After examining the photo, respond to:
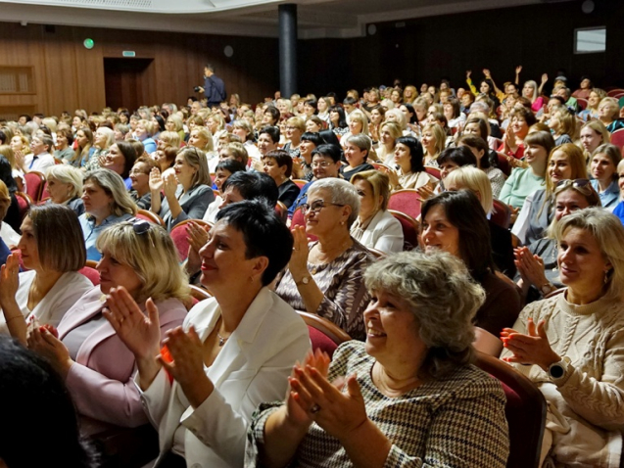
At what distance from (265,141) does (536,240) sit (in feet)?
11.6

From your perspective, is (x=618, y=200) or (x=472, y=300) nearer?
(x=472, y=300)

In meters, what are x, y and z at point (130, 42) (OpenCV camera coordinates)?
(-4.37, -4.62, 17.04)

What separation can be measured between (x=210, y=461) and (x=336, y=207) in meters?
1.50

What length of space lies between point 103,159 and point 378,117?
12.8 feet

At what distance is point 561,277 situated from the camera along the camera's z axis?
87.6 inches

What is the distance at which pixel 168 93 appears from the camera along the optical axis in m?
18.1

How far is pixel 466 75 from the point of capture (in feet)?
53.9

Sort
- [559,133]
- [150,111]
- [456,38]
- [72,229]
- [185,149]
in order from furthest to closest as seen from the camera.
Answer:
[456,38] → [150,111] → [559,133] → [185,149] → [72,229]

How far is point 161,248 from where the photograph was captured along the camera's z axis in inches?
97.8

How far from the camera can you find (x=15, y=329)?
2.48 meters

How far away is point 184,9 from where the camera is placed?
646 inches

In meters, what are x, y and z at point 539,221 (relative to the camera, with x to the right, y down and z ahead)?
(1.41, -0.08, 4.43)

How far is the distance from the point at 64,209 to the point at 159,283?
691 mm

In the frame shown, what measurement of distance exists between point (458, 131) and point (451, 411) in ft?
23.9

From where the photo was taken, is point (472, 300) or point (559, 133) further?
point (559, 133)

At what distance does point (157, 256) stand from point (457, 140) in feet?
12.7

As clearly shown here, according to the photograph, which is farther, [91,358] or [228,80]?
[228,80]

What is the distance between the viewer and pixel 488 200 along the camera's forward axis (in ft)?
13.0

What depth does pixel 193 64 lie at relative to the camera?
18.4 metres

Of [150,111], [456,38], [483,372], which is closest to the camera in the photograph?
[483,372]

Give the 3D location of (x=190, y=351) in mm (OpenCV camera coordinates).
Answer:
(-288, 280, 1678)

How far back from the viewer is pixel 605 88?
14669 millimetres
